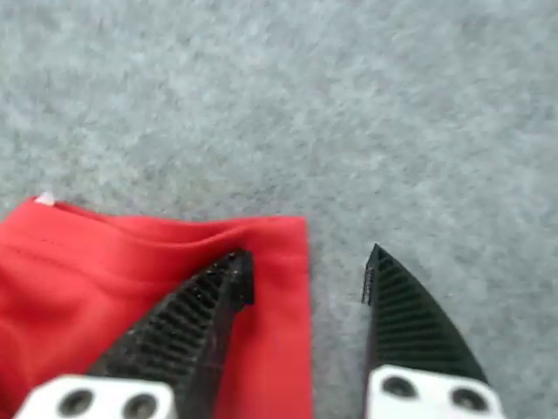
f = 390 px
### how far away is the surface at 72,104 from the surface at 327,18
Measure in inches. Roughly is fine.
The segment joining the surface at 327,18 and the surface at 72,104 has a length of 4 inches.

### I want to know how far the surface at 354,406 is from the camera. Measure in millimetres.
The distance between the lens and the surface at 354,406 is 130 millimetres.

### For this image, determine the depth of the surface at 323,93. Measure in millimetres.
The camera sees the surface at 323,93 at a depth of 160 millimetres.

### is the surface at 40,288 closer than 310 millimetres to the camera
Yes

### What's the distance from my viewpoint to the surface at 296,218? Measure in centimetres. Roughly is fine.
Relative to the camera, the surface at 296,218 sits at a depth of 14 centimetres.

